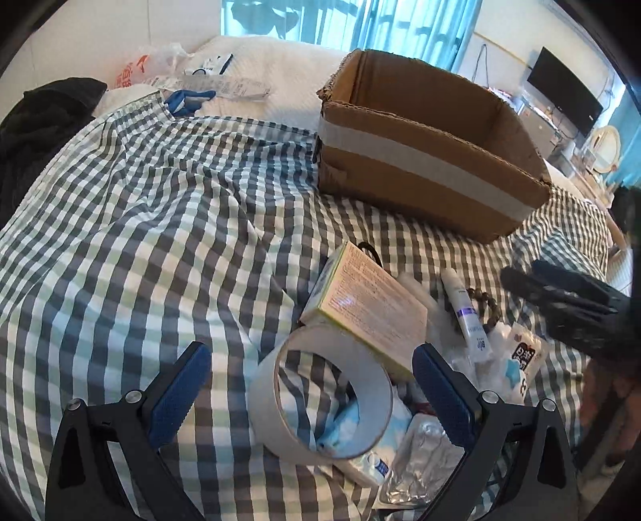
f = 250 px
> camera to point (288, 233) distance pls
In inches, please. Tell me briefly.
The depth of point (288, 233) is 8.2 inches.
> camera to point (179, 301) distance pls
In inches, please. Tell me briefly.
The depth of point (179, 301) is 5.3 inches.
> camera to point (355, 311) distance pls
In inches, please. Tell me briefly.
The depth of point (355, 311) is 6.3 inches.
> camera to point (500, 407) distance pls
In inches, please. Tell me briefly.
The depth of point (500, 407) is 2.2 inches.
> camera to point (456, 312) distance pls
In inches, please. Tell me briefly.
The depth of point (456, 312) is 8.6 inches.
> camera to point (393, 144) distance pls
In inches, please. Tell me briefly.
The depth of point (393, 144) is 7.7 inches.
> Estimate how far point (333, 475) lies from point (288, 233) in the physical scene. In inches, please. Tell me briefly.
Measured point to point, point (288, 233) and point (333, 475) are 7.5 inches apart.
> Checking: how far is point (456, 312) from point (179, 301) in inches? Tell me briefly.
Taking depth into account, point (456, 312) and point (179, 301) are 9.6 inches apart.
